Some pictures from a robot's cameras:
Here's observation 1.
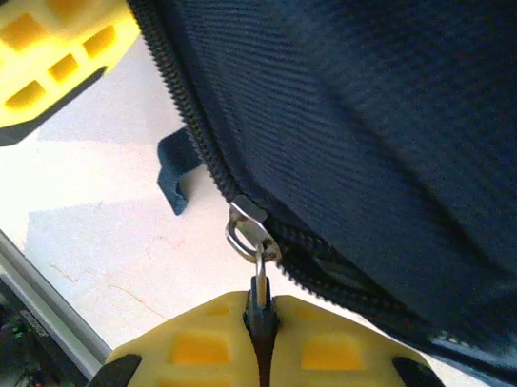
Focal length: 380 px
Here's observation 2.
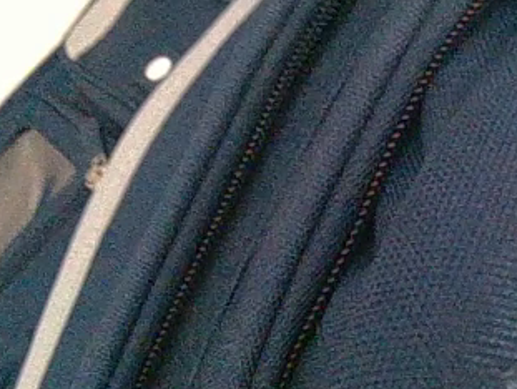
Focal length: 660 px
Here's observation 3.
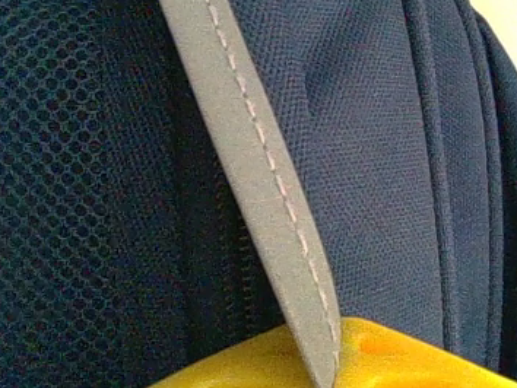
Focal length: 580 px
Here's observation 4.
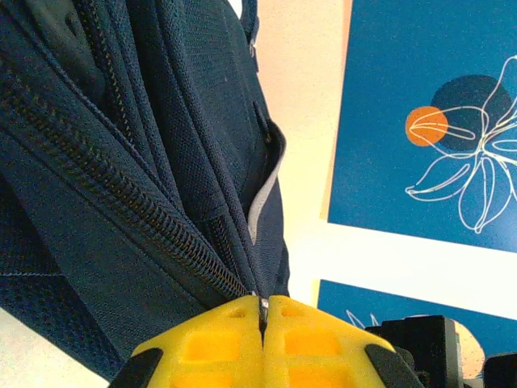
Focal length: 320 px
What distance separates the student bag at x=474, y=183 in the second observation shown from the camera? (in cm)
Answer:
7.6 centimeters
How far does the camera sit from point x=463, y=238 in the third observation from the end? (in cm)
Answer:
7.3 centimeters
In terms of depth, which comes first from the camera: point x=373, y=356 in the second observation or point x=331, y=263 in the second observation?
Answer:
point x=373, y=356 in the second observation
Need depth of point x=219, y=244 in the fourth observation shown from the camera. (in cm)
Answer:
10.3 centimeters
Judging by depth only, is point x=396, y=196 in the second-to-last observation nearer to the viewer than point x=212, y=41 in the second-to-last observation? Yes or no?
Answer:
no
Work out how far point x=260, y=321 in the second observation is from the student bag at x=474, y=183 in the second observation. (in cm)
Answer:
3.9 centimeters
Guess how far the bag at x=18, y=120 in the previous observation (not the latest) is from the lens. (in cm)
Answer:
8.9 centimeters
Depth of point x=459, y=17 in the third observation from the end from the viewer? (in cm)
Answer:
9.3 centimeters
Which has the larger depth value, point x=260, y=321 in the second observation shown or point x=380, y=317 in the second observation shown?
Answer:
point x=260, y=321 in the second observation shown
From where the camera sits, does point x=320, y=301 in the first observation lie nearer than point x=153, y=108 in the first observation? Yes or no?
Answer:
yes
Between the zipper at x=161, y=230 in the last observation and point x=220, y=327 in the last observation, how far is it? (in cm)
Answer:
2.7 centimeters
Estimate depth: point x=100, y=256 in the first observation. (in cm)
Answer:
27.5 centimeters
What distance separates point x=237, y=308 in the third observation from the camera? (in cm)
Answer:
9.1 centimeters
